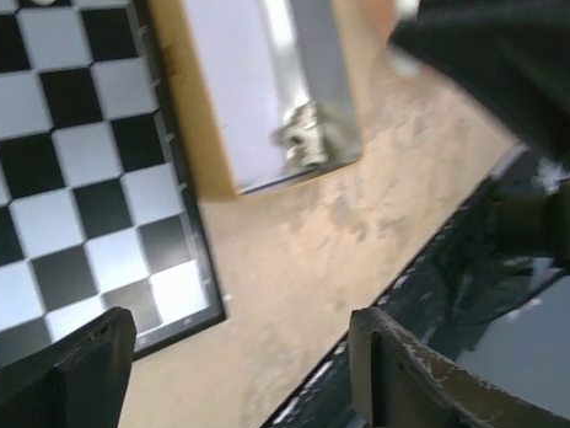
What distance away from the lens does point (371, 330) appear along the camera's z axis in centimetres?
12.5

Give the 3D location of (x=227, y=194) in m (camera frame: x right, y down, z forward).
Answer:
(-0.036, -0.012, 0.329)

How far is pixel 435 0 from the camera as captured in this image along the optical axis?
19.1cm

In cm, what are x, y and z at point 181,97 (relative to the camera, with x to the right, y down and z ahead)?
(-6.4, -7.1, 32.6)

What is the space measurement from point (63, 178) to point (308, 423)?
25.9 cm

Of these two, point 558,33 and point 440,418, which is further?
point 558,33

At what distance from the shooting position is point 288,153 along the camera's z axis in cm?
40.0

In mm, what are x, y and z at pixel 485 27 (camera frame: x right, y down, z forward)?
(67, -62, 180)

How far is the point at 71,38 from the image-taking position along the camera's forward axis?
0.964 ft

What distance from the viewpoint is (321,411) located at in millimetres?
414

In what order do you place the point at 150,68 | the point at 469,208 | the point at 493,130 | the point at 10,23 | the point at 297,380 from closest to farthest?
the point at 10,23, the point at 150,68, the point at 297,380, the point at 469,208, the point at 493,130

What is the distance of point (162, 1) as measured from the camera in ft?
1.019

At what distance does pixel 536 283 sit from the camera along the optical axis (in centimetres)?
58.0

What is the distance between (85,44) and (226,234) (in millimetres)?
150

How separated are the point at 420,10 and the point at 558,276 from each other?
1.644ft

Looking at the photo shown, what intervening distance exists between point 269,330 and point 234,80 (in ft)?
0.599

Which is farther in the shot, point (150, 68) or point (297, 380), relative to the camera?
point (297, 380)

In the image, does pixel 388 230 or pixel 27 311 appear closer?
pixel 27 311

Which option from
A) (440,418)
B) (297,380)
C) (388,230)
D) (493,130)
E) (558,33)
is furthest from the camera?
(493,130)

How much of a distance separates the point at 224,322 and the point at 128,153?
0.135 m

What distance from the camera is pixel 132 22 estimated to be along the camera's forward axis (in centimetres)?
31.5

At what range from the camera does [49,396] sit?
8.6 centimetres

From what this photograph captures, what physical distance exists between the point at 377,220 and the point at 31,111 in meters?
0.288
